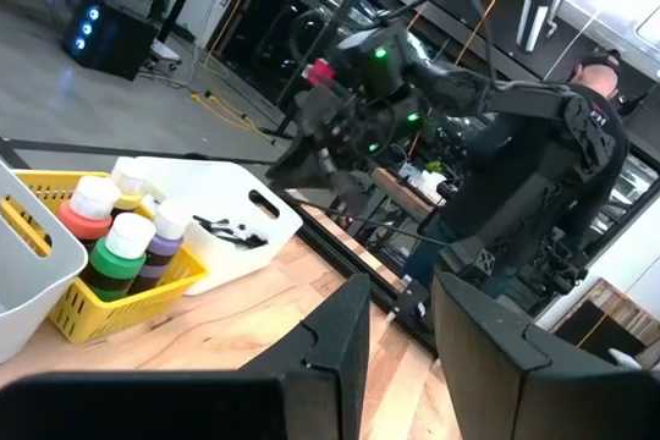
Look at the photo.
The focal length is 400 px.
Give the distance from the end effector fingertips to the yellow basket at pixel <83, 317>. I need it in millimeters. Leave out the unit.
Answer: 270
